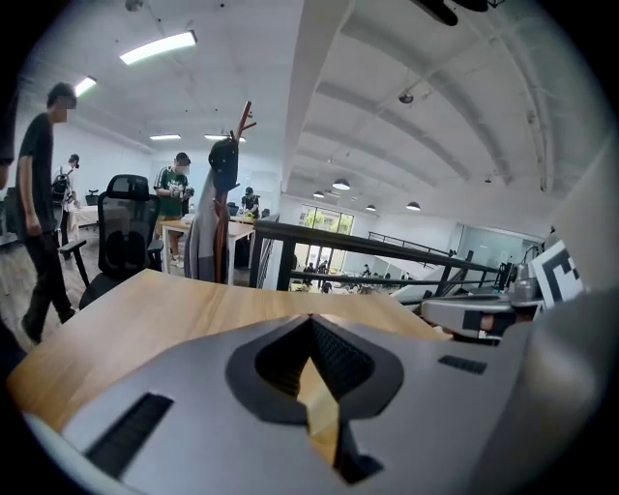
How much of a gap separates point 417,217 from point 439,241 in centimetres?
131.8

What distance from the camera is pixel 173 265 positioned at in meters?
1.71

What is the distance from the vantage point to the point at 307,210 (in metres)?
6.43

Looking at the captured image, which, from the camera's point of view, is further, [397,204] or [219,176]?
[397,204]

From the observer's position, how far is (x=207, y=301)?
39.4 cm

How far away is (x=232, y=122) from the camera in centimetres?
307.5

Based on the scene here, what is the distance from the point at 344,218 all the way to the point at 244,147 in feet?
16.40

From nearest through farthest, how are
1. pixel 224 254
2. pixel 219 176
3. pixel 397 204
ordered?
pixel 219 176, pixel 224 254, pixel 397 204

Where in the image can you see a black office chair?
[127, 237]

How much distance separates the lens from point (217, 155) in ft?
1.89

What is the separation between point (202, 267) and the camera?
2.423 feet

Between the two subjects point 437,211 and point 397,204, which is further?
point 397,204

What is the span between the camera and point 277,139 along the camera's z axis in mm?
3821

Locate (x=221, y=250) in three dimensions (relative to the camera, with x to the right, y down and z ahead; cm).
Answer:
(-53.2, 4.2, 80.6)

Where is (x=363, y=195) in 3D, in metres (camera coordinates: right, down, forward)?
(2.454, -2.168, 6.084)

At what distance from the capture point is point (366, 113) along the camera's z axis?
7.816 feet

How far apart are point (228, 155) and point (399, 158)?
4913 mm

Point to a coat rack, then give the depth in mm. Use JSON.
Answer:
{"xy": [224, 208], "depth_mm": 766}

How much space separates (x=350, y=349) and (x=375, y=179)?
239.94 inches
